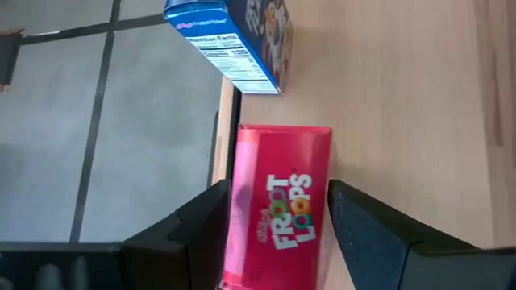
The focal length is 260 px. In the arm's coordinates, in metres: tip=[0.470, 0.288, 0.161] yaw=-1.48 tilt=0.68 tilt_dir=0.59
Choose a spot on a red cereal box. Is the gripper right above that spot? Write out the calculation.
Red cereal box: at (281, 205)
Where the gripper would land: (284, 193)
Offset right in the image ~ 0.001 m
Offset up in the image ~ -0.005 m
Image right, in the arm's axes = (cos(yaw), sin(yaw)) = (cos(-1.48), sin(-1.48)) = (0.091, -0.996)
Image up, in the arm's axes = (-sin(yaw), cos(yaw)) = (0.996, 0.091)
Move = offset right * image right + offset up * image up = 0.001 * (0.091, -0.996) + (-0.005) * (0.996, 0.091) = (-0.005, -0.001) m
New position = tip + move = (0.470, 0.288) + (-0.005, -0.001) = (0.465, 0.287) m
Distance to move = sqrt((-0.005)**2 + (-0.001)**2) = 0.005 m
Lined up (within 0.02 m)? 0.005 < 0.02, so yes
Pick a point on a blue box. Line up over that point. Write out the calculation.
Blue box: at (234, 40)
Where the gripper would land: (284, 193)
Offset right in the image ~ -0.032 m
Offset up in the image ~ 0.091 m
Image right, in the arm's axes = (cos(yaw), sin(yaw)) = (cos(-1.48), sin(-1.48)) = (0.091, -0.996)
Image up, in the arm's axes = (-sin(yaw), cos(yaw)) = (0.996, 0.091)
Move = offset right * image right + offset up * image up = -0.032 * (0.091, -0.996) + 0.091 * (0.996, 0.091) = (0.088, 0.040) m
New position = tip + move = (0.470, 0.288) + (0.088, 0.040) = (0.558, 0.328) m
Distance to move = sqrt(0.088**2 + 0.040**2) = 0.097 m
Lined up before the move (within 0.02 m)? 0.097 >= 0.02, so no
